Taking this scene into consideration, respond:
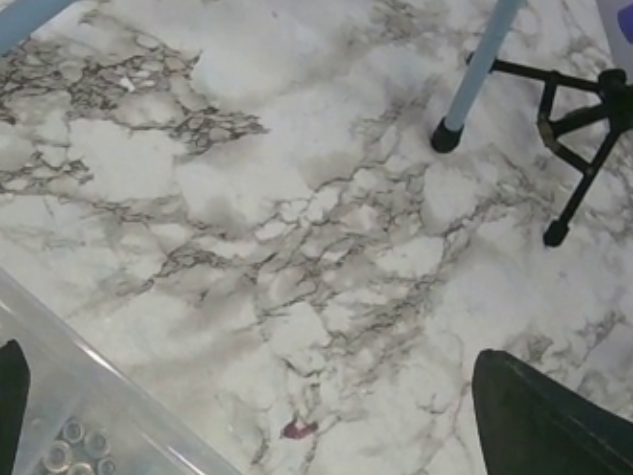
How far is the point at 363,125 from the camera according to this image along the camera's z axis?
0.505 metres

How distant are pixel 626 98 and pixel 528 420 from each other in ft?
1.770

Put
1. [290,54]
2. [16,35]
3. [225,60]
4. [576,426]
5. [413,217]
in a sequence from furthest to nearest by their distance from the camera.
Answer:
[413,217], [290,54], [225,60], [16,35], [576,426]

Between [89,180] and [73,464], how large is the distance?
12.8 centimetres

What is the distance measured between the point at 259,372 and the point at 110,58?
176mm

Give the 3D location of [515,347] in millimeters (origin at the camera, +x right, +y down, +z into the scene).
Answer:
(147, 82, 563)

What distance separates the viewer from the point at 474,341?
528mm

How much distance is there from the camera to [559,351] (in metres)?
0.607

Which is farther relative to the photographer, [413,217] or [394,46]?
[394,46]

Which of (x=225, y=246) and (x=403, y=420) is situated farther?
(x=403, y=420)

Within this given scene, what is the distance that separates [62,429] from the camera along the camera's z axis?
0.303 m

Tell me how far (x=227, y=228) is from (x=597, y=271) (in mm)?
424

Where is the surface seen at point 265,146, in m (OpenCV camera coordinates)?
(-0.030, -0.052, 0.434)

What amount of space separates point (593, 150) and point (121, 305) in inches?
22.04

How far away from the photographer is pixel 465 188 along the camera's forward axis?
57.1cm

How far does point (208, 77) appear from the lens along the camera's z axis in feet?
1.368

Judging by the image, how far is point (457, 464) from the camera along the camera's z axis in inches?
18.95

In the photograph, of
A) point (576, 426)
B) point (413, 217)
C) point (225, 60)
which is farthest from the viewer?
point (413, 217)

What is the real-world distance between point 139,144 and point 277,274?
10.3 cm

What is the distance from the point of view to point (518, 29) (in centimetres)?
70.5

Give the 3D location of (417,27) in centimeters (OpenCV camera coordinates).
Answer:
(7.6, -16.0, 58.4)

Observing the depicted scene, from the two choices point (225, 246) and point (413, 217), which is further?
point (413, 217)

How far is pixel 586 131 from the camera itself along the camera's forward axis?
0.750m
